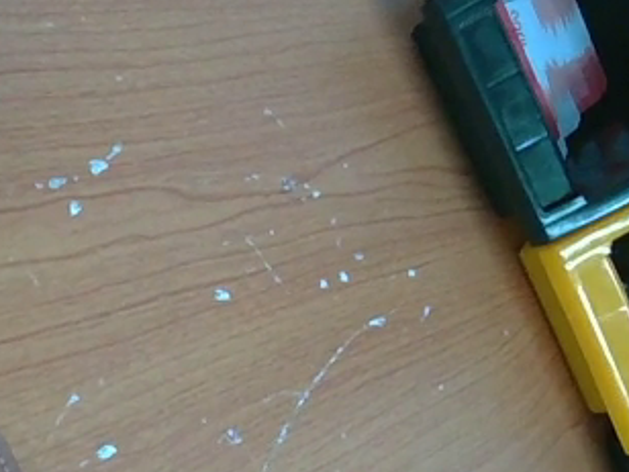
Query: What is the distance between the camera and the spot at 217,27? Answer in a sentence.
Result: The distance from the camera to the spot at 217,27 is 29.1 cm.
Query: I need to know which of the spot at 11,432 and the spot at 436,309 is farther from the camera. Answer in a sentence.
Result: Comparing how far the spot at 11,432 and the spot at 436,309 are from the camera, the farther is the spot at 436,309.
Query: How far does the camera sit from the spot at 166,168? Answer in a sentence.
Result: The spot at 166,168 sits 25.8 cm from the camera.
